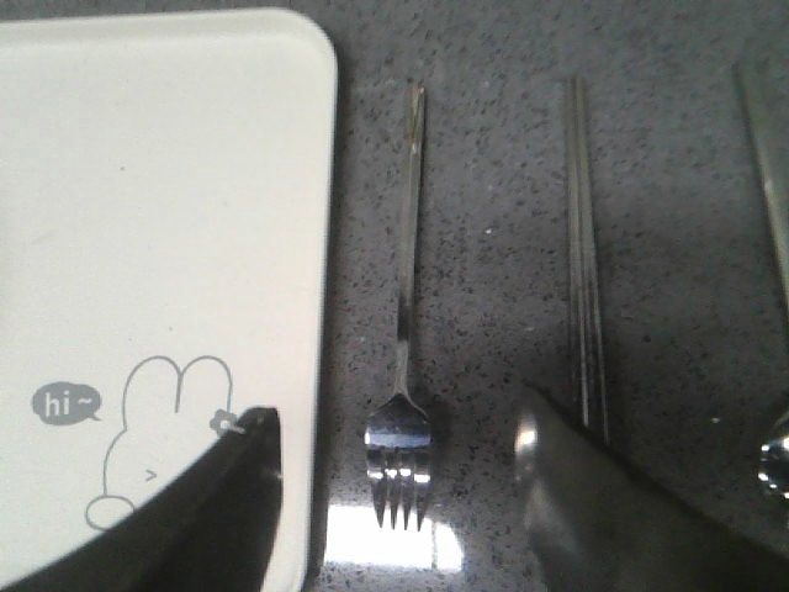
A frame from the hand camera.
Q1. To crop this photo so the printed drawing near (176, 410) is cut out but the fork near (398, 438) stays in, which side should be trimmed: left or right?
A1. Left.

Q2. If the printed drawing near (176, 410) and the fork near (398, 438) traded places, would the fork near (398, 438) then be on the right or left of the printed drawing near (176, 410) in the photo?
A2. Left.

